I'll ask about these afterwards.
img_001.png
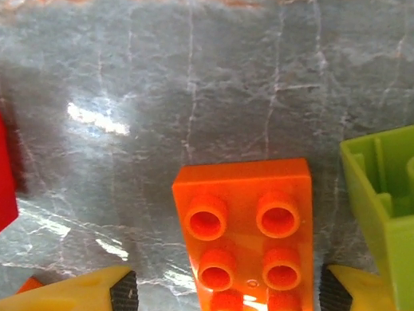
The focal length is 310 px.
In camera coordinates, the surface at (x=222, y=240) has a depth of 7.5 cm.
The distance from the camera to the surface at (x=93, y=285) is 7.7 cm.
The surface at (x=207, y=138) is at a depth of 7.6 cm.
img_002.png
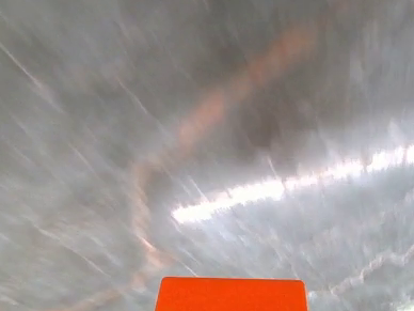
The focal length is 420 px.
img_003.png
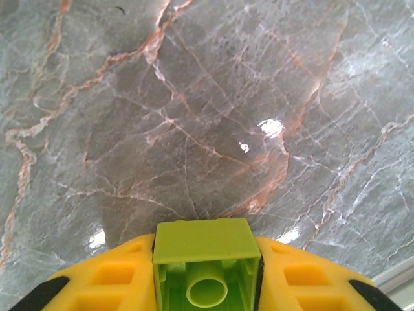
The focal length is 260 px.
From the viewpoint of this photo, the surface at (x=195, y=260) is 7.4 cm away.
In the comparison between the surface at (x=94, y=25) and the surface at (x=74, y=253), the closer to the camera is the surface at (x=94, y=25).
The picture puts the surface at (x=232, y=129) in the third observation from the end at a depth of 7.4 cm.
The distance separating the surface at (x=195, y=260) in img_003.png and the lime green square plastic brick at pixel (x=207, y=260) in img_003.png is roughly 0.3 cm.
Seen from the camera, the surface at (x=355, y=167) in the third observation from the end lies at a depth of 6.1 cm.
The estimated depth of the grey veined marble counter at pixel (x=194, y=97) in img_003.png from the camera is 8.1 cm.
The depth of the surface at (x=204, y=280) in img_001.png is 7.7 cm.
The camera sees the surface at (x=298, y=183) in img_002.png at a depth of 14.0 cm.
